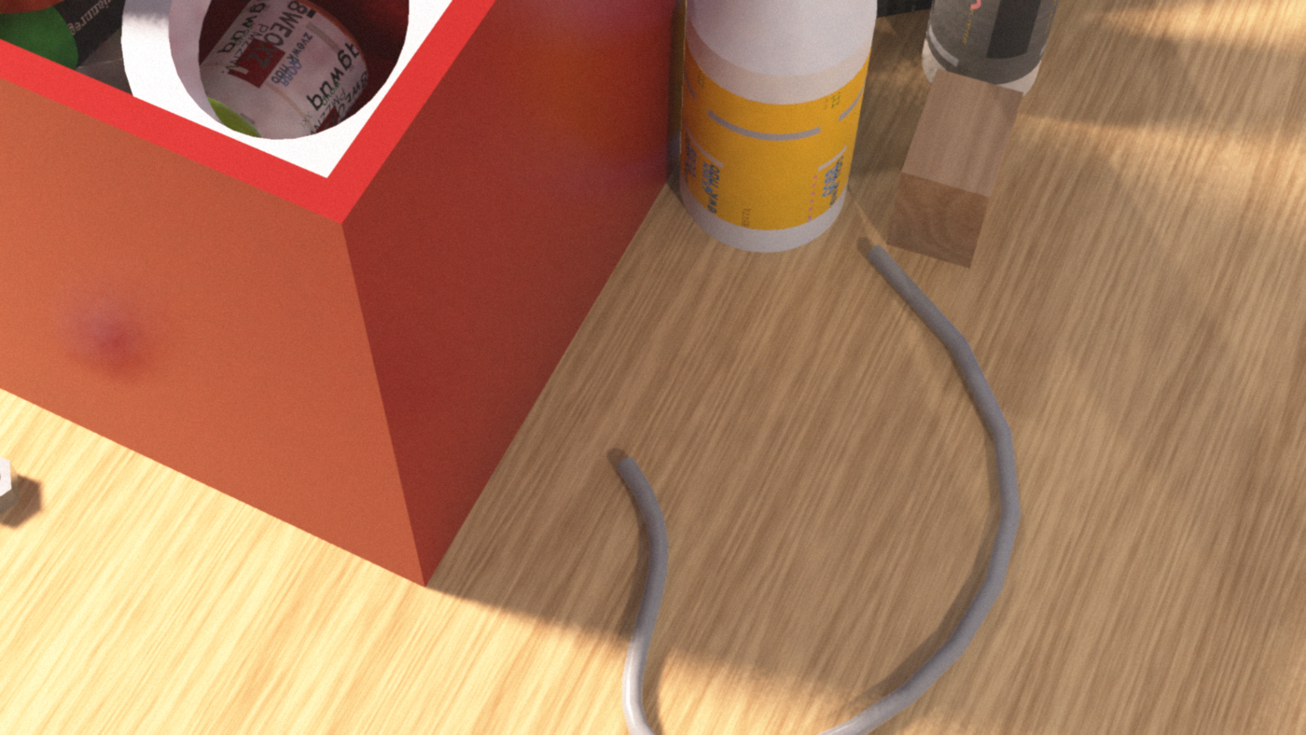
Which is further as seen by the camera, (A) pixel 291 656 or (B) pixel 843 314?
(B) pixel 843 314

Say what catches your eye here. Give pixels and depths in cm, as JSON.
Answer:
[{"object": "block", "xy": [952, 168], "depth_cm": 68.5}]

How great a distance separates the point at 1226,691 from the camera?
63.8cm

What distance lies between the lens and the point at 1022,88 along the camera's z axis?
754 millimetres

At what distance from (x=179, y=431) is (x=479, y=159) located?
0.17 metres

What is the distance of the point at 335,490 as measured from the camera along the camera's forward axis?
0.61 m

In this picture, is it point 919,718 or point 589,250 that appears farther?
point 589,250

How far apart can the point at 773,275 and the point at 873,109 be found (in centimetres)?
8.8

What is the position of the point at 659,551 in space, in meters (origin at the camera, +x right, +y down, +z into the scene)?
(0.002, 0.063, 0.653)

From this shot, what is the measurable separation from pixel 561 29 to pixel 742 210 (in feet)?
0.54

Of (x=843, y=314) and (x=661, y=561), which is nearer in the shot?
(x=661, y=561)

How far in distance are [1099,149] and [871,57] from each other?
3.83 inches

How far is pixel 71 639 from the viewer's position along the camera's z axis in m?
0.64

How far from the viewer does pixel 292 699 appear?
63.2 centimetres

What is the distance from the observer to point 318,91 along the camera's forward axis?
703mm

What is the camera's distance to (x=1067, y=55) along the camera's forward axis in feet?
2.53

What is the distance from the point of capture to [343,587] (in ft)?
2.14

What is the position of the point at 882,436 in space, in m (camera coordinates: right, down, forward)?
(0.082, 0.024, 0.684)
